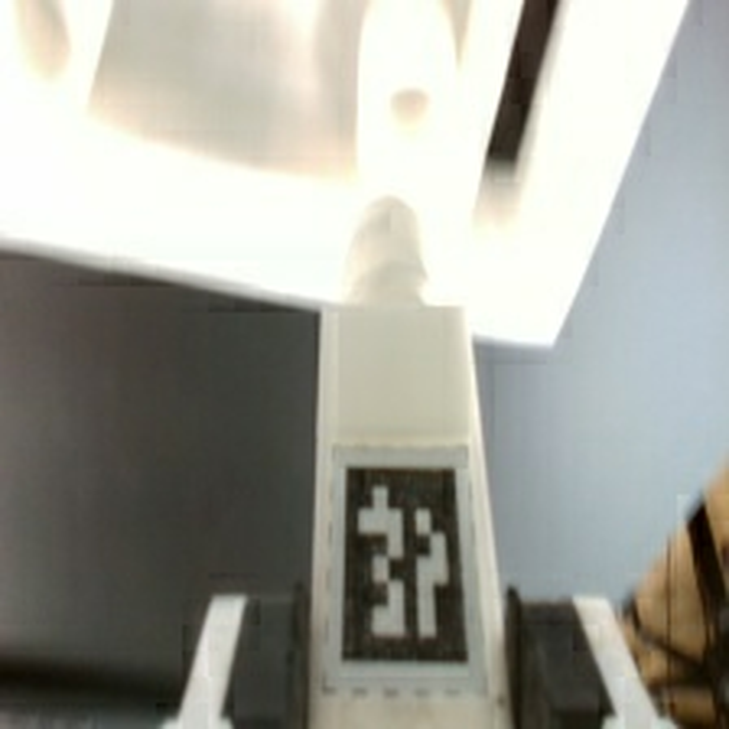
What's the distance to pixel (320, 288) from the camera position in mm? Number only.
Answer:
188
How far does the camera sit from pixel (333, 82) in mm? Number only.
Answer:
170
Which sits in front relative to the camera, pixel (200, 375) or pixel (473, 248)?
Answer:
pixel (473, 248)
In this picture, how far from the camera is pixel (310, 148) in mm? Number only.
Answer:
181
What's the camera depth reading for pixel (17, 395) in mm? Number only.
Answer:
254
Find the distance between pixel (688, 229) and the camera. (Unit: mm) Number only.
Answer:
213
